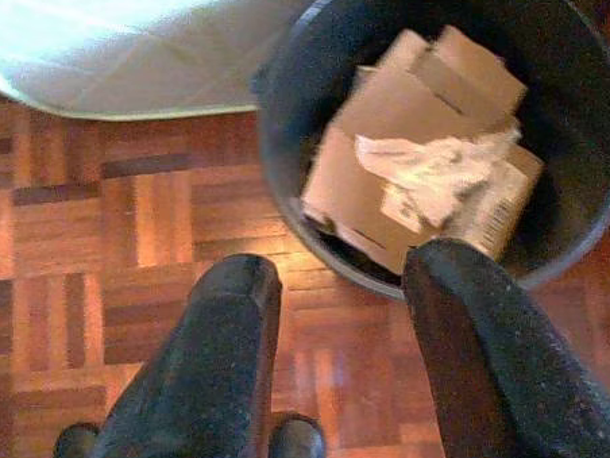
deeper object, the point at x=244, y=35 vs the point at x=485, y=316: The point at x=244, y=35
distance from camera to the point at x=416, y=69: 21.1 in
farther from lens, the point at x=103, y=372 or the point at x=585, y=377: The point at x=103, y=372
camera range to the point at x=15, y=15: 20.4 in
viewer distance to the point at x=65, y=196: 29.8 in
